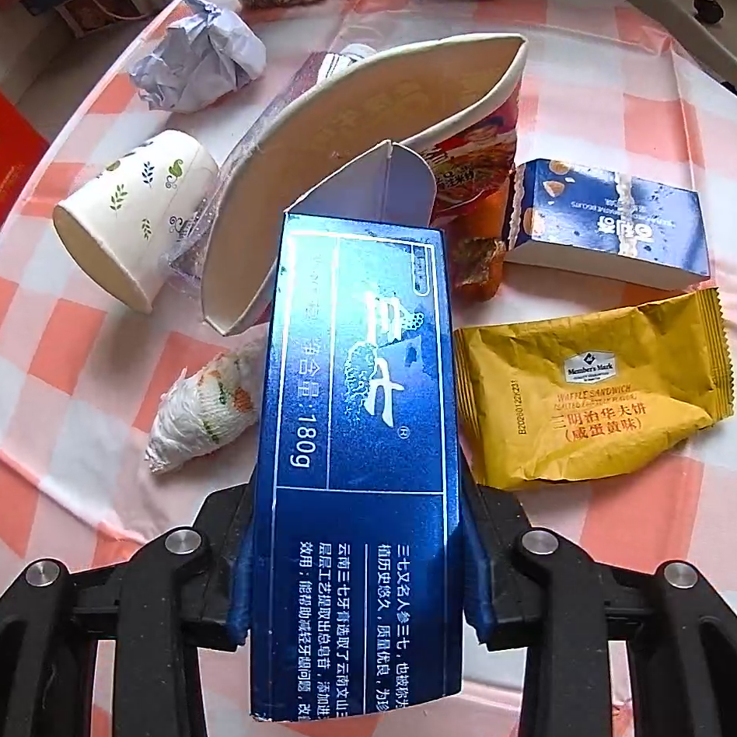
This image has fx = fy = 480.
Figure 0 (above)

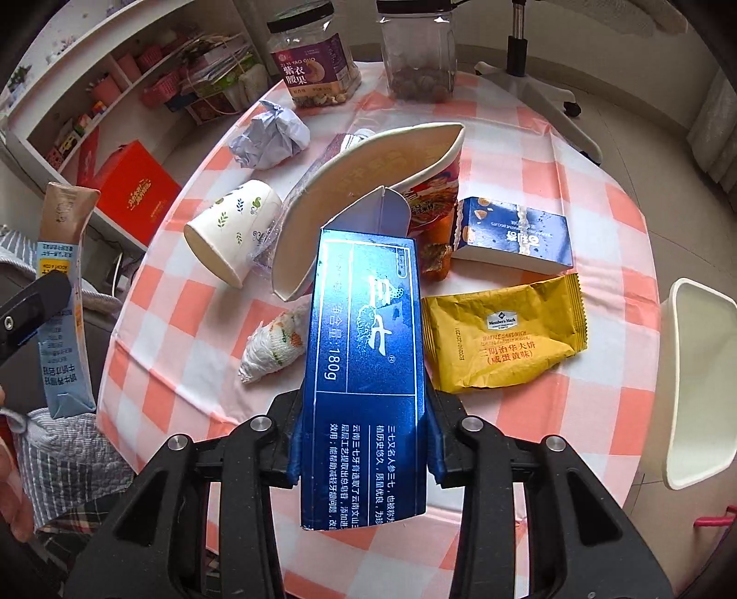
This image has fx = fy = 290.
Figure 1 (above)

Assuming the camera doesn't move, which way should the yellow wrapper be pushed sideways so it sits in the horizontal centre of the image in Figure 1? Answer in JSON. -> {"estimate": "left"}
